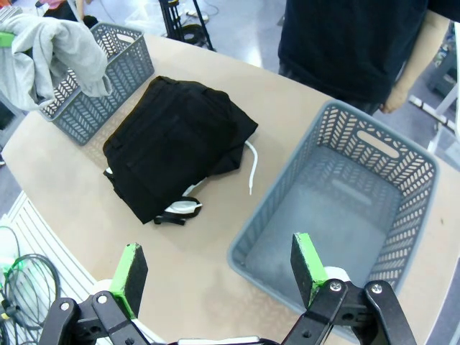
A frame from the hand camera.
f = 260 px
where is the white drawstring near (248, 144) relative to the camera? answer as x, y, z in metres, using x right, y down, z forward. 0.036, -0.068, 0.510
